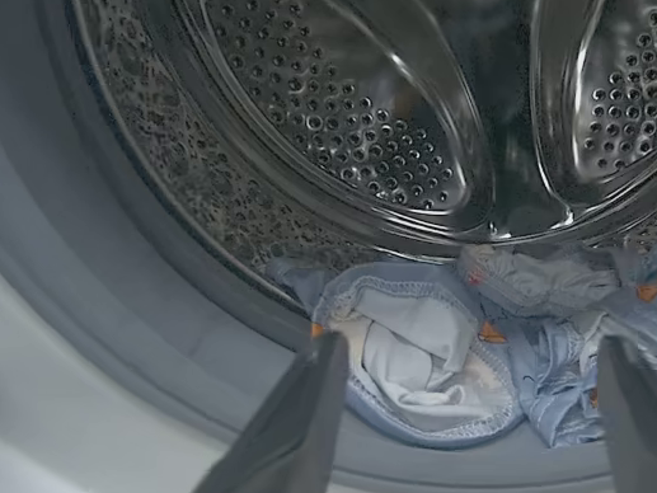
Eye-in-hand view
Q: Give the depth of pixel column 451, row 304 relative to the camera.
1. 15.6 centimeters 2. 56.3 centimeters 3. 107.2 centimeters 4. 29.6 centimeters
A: 4
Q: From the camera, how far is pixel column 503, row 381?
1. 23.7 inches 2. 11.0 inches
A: 2
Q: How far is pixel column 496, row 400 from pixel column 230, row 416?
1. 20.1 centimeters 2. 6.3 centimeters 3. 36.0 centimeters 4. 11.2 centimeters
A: 4
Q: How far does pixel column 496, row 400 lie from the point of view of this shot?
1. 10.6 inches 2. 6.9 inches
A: 1
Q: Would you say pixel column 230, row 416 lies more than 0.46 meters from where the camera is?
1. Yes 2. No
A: 2
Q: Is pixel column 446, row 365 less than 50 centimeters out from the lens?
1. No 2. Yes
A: 2
